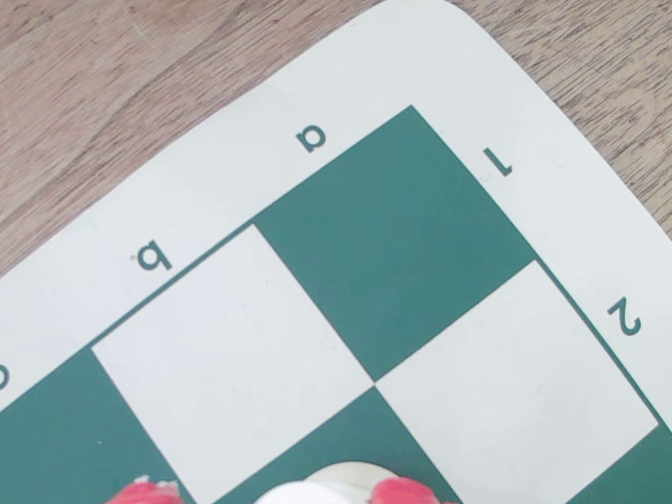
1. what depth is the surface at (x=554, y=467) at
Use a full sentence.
The surface at (x=554, y=467) appears at a camera distance of 15.0 cm.
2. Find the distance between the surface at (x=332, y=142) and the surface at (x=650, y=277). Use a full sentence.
A string stretched from the surface at (x=332, y=142) to the surface at (x=650, y=277) would measure 6.4 cm.
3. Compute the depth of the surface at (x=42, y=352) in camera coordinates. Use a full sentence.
The surface at (x=42, y=352) lies at roughly 16.4 cm from the camera.
